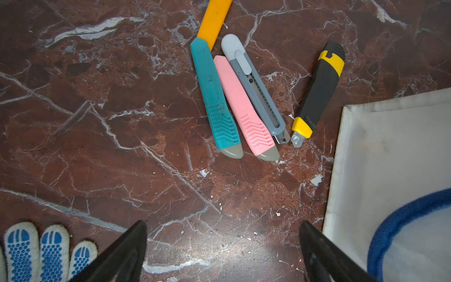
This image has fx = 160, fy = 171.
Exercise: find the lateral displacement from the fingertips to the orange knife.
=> For the orange knife: 0.6 in to the left.
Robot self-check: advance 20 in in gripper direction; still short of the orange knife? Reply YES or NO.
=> NO
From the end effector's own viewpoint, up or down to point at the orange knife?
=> Up, in the camera frame.
